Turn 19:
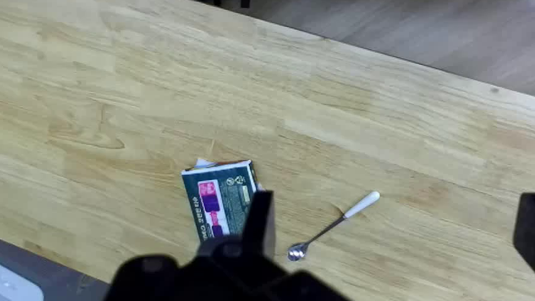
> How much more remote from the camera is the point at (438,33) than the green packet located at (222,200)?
21.9 in
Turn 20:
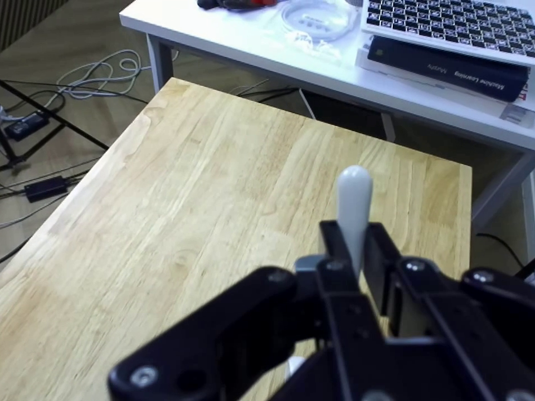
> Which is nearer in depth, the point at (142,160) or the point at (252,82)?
the point at (142,160)
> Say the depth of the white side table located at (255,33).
29.1 in
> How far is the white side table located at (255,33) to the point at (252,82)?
44.3 in
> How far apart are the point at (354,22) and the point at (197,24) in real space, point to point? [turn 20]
11.6 in
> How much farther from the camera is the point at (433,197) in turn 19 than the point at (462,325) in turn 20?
20.1 in
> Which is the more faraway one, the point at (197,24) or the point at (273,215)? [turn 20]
the point at (197,24)
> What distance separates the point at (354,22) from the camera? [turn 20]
30.7 in
